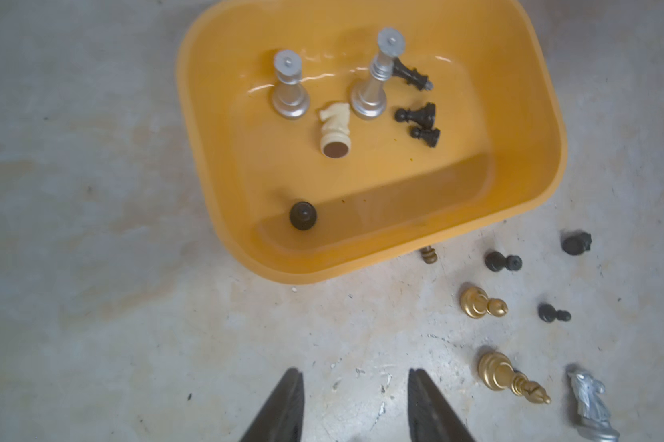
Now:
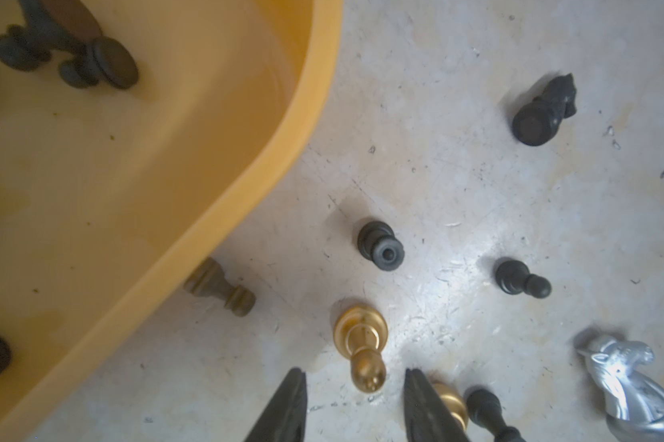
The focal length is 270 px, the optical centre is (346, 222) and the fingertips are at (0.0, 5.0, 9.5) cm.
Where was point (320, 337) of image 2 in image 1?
[451, 296]
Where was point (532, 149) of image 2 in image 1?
[568, 256]
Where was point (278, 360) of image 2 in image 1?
[427, 298]
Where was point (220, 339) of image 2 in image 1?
[405, 271]
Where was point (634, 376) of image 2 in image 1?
[595, 395]
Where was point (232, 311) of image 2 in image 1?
[423, 259]
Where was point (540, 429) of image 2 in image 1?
[539, 415]
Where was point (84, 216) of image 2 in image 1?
[381, 180]
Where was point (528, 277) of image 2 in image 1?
[559, 311]
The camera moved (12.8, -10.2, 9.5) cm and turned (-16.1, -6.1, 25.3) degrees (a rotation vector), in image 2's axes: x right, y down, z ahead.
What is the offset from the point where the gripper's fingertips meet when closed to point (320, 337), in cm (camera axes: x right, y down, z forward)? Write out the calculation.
Match in image 1: (451, 296)
Lens distortion: small
Without the rotation = (451, 296) rotated by (16.1, 6.1, -25.3) degrees = (489, 163)
Disparity in y = 163 - 337 = -174 px
Pixels from centre = 163 - 222 = -59 px
Depth = (focal length * move down - pixels from centre * move ahead) / disparity = (270 * (-10.2) - (-59) * 9.5) / (-174) = (-2754 - (-560.5)) / (-174) = -2193.5 / (-174) = 12.6 cm
Right of the camera ≈ -1.2 cm
Down from the camera ≈ 5.0 cm
Offset = (right, down, depth) - fingertips = (-1.2, 5.0, 12.6) - (0.0, 5.0, 9.5) = (-1.2, 0.0, 3.1) cm
Would the fingertips close on that exact spot? no
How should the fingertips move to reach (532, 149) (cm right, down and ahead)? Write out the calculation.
Match in image 1: (568, 256)
Lens distortion: small, but non-square pixels can throw off triangulation
Depth by eye ≈ 12.3 cm
Right of the camera = (x - centre x) * depth / focal length = (532 - 346) * 12.3 / 270 = 8.5 cm
Down from the camera = (y - centre y) * depth / focal length = (149 - 222) * 12.3 / 270 = -3.3 cm
Offset = (right, down, depth) - fingertips = (8.5, -3.3, 12.3) - (0.0, 5.0, 9.5) = (8.5, -8.3, 2.8) cm
Would the fingertips close on that exact spot? no
